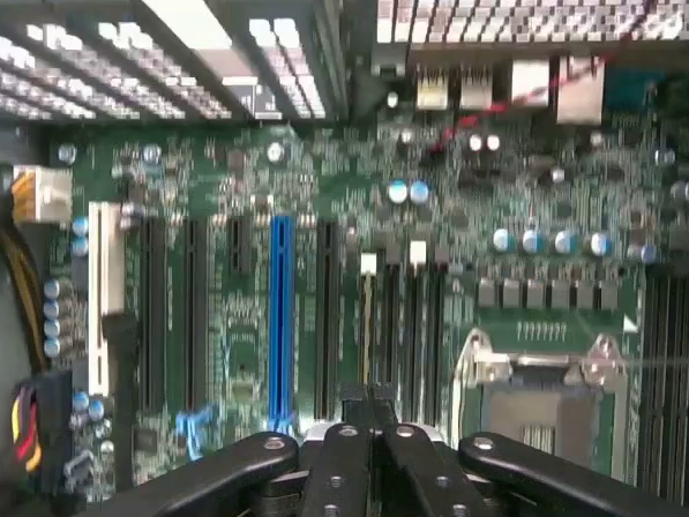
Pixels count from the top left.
lens-to-socket at column 539, row 403 distance:
8.0 in.
lens-to-surface at column 471, row 379 distance:
8.0 in.
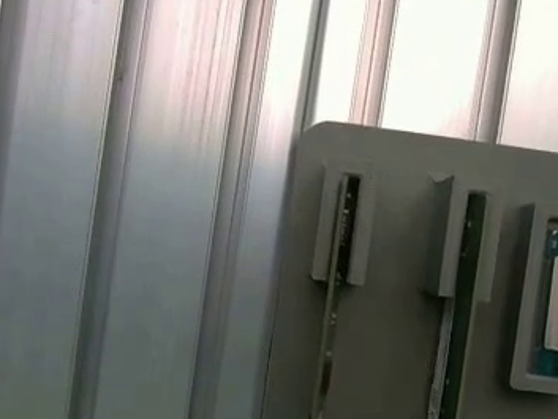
lens-to-ram at column 326, row 339 distance:
7.2 in.
lens-to-surface at column 122, row 391 distance:
8.1 in.
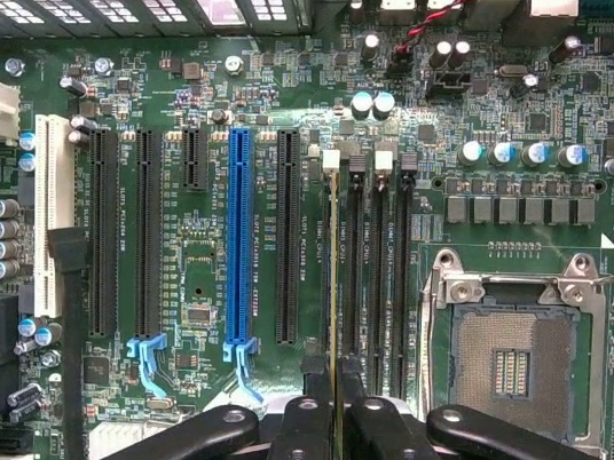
lens-to-surface at column 24, row 232 distance:
8.1 in.
lens-to-surface at column 146, row 219 distance:
7.6 in.
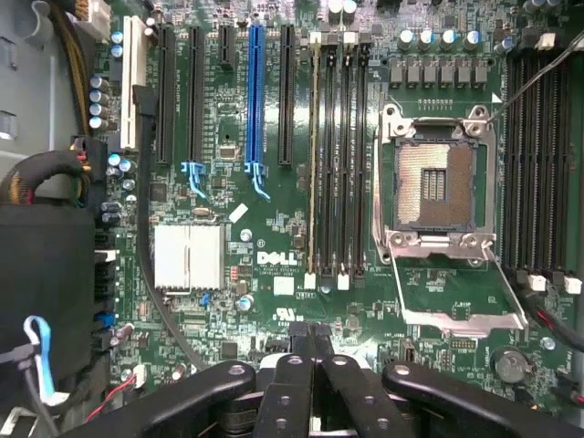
lens-to-processor socket at column 436, row 187 distance:
9.1 in.
lens-to-surface at column 124, row 321 distance:
9.8 in.
